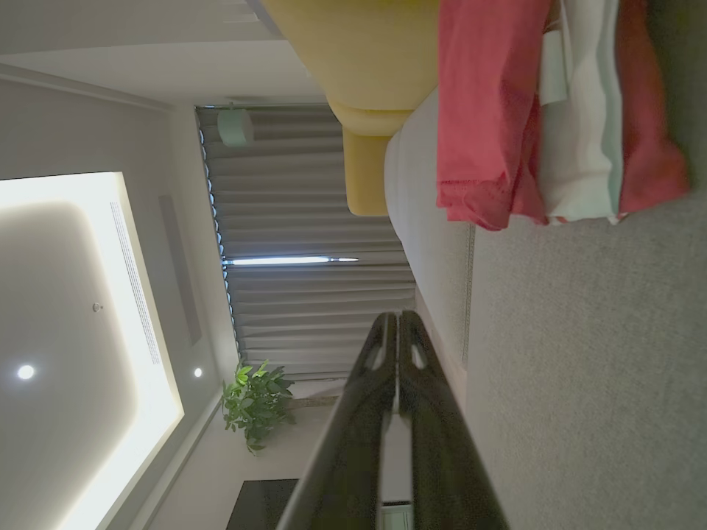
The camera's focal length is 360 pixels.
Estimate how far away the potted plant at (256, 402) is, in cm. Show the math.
Physical size ≈ 76.1 cm
Edges: (225, 427), (285, 379)
Size in the image = √((285 - 225)² + (427 - 379)²) = 77 px
Distance = focal length × physical size / size in the image = 360 × 76.1 / 77 = 355.8 cm
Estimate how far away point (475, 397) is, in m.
0.384
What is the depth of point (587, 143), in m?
0.136
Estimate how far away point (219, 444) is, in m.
3.350
